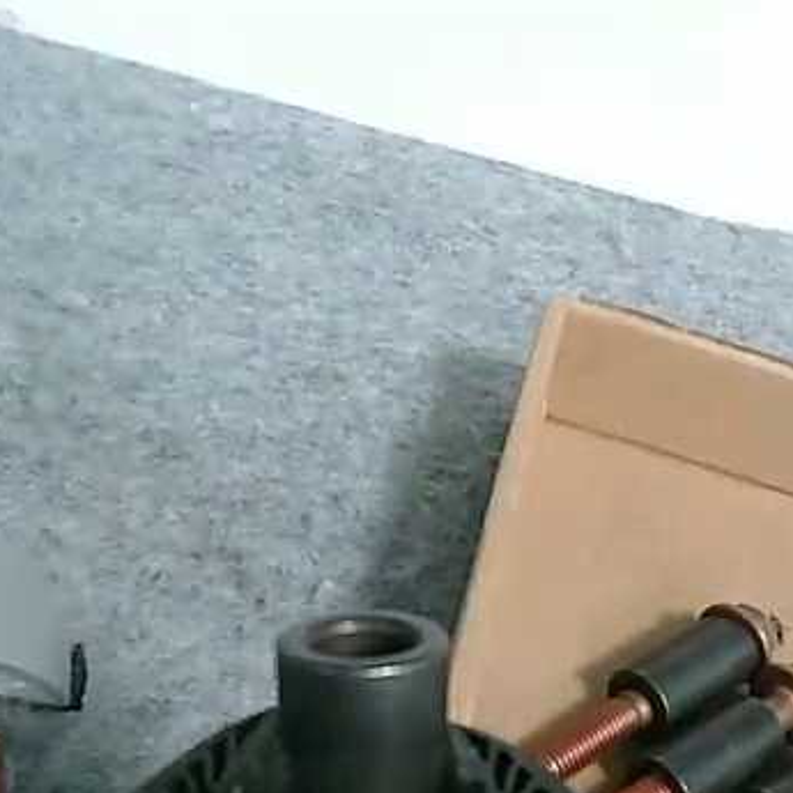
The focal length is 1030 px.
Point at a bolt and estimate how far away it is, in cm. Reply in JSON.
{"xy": [727, 644], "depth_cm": 24.4}
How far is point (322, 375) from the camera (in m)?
0.31
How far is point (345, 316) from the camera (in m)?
0.33
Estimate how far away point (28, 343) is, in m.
0.29
